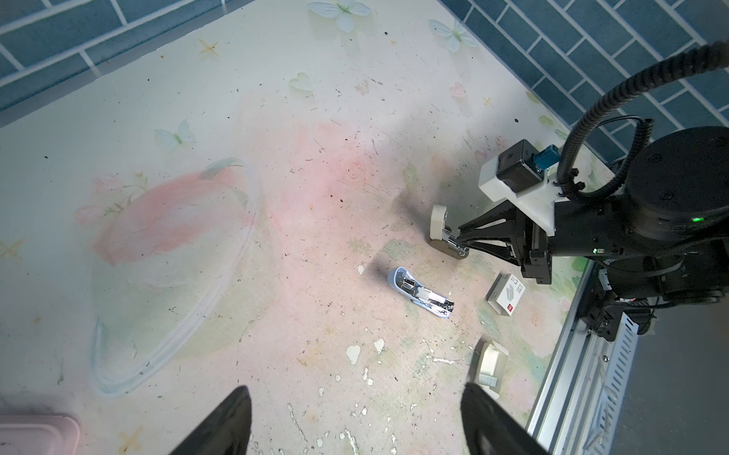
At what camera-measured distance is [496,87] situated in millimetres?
521

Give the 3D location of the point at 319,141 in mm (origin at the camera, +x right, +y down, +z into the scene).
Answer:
(-54, -148, 384)

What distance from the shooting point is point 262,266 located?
0.318 metres

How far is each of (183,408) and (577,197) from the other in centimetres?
43.4

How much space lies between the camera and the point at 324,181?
0.369 metres

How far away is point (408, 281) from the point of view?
0.336m

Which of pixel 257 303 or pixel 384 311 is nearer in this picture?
pixel 257 303

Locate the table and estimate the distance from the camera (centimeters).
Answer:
(276,99), 38.4 centimeters

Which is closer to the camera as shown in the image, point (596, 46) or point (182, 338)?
point (182, 338)

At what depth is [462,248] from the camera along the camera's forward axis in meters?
0.372

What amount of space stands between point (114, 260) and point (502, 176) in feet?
1.343

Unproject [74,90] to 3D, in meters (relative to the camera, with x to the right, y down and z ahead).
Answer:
(-0.349, -0.185, 0.320)

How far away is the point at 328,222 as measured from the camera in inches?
13.96

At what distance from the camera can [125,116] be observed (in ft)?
1.062

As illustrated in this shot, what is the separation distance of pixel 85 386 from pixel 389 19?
0.673 metres

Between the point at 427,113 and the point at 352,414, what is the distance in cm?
45.4

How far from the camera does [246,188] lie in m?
0.338

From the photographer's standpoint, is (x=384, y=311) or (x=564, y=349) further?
(x=564, y=349)
